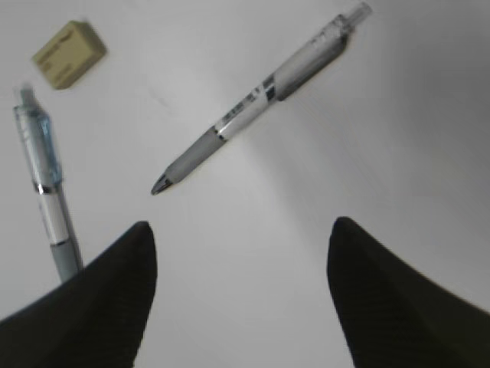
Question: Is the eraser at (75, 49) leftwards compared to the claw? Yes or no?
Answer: Yes.

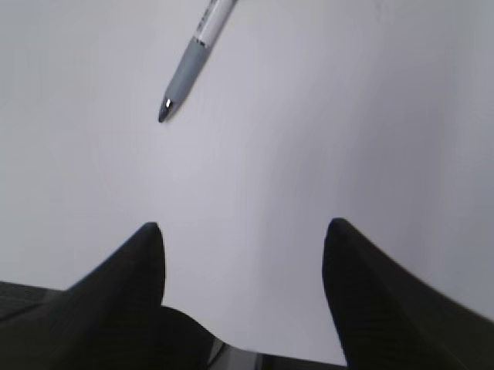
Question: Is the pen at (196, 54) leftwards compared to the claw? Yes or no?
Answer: Yes.

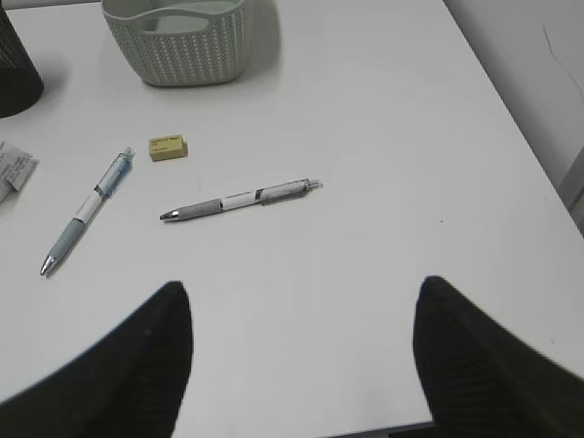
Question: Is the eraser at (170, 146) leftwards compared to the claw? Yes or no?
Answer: Yes.

